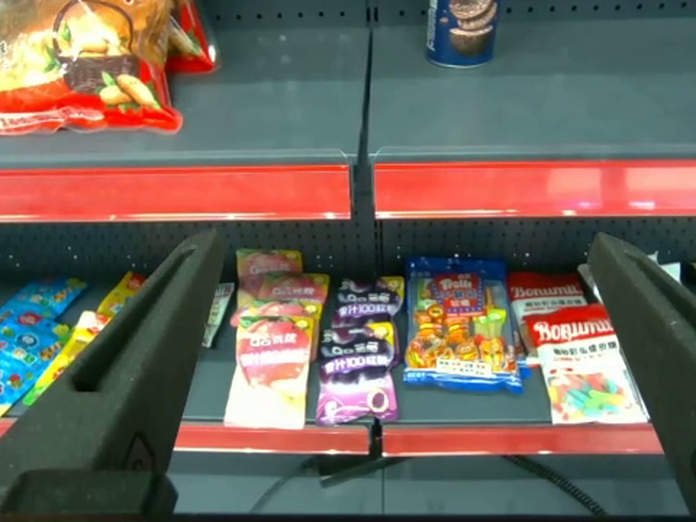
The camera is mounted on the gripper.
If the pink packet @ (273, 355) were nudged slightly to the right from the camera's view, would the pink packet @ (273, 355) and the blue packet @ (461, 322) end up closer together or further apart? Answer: Closer together.
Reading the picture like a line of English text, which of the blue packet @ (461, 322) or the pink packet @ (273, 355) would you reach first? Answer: The pink packet.
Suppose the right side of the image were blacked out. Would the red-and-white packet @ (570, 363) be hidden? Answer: Yes.
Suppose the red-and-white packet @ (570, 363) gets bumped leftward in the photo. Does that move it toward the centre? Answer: Yes.
